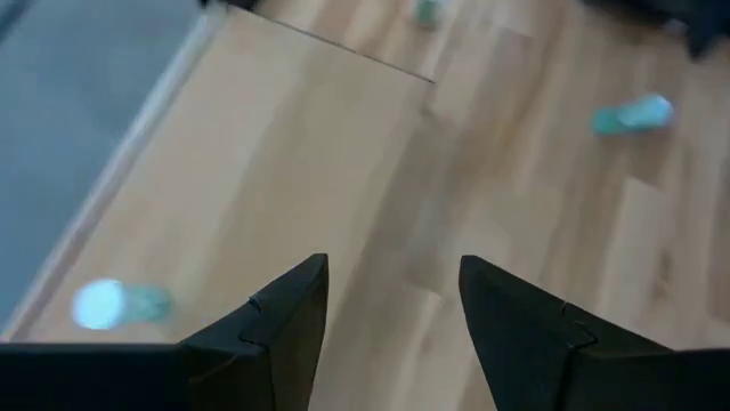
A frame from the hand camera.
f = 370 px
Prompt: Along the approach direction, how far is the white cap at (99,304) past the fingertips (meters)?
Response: 0.079 m.

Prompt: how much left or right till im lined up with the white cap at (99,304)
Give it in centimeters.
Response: 16.2 cm left.

